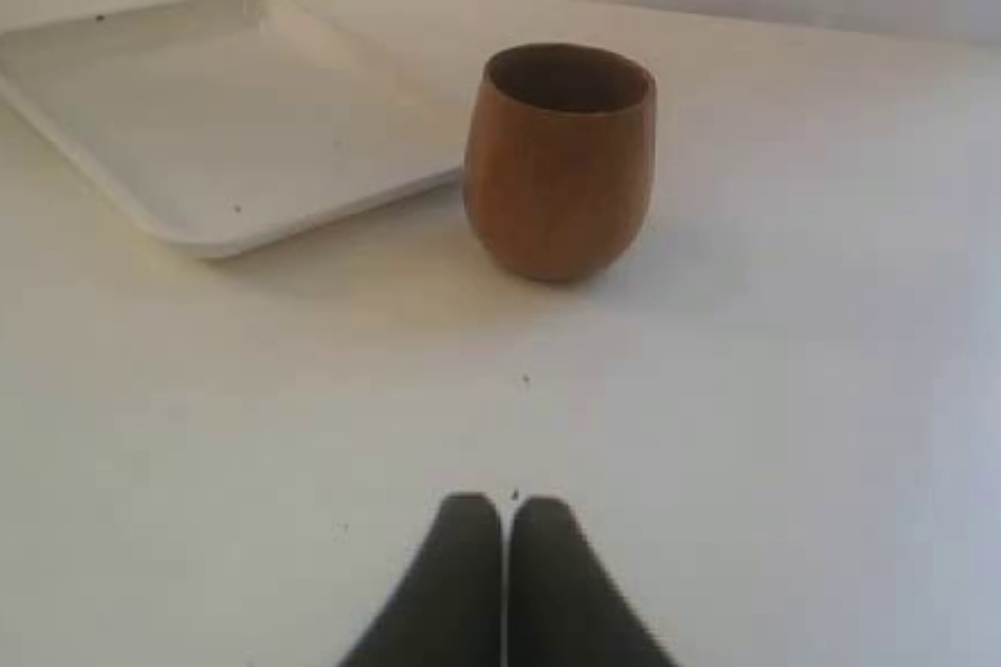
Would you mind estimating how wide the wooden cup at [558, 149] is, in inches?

about 2.8 in

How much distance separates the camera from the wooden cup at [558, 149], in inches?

about 15.6 in

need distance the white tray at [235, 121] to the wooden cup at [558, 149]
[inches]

about 8.1 in

